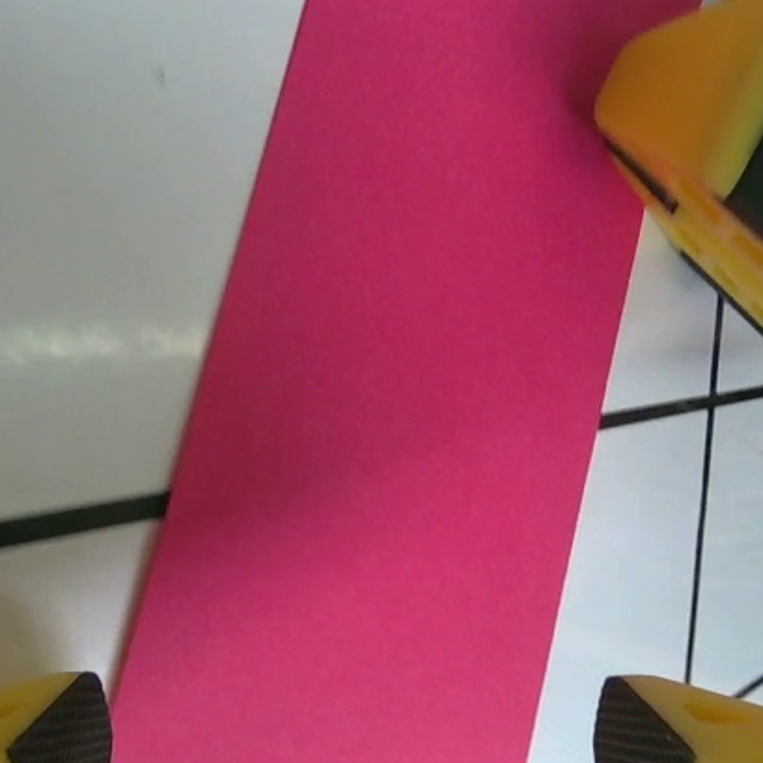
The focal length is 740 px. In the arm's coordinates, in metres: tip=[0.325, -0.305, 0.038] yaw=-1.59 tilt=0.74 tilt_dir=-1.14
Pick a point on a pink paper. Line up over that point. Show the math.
Pink paper: pixel (342, 625)
Where the gripper would land: (234, 633)
Error right in the picture ~ 0.021 m
Error up in the picture ~ -0.005 m
Picture right, in the arm's axes = (cos(yaw), sin(yaw)) = (cos(-1.59), sin(-1.59)) = (-0.019, -1.000)
Picture up, in the arm's axes = (-sin(yaw), cos(yaw)) = (1.000, -0.019)
Move = error right * picture right + error up * picture up = 0.021 * (-0.019, -1.000) + (-0.005) * (1.000, -0.019) = (-0.005, -0.021) m
New position = tip + move = (0.325, -0.305) + (-0.005, -0.021) = (0.320, -0.326) m
Length of the move = sqrt((-0.005)**2 + (-0.021)**2) = 0.022 m
Lined up before moving (within 0.02 m)? 0.022 >= 0.02, so no
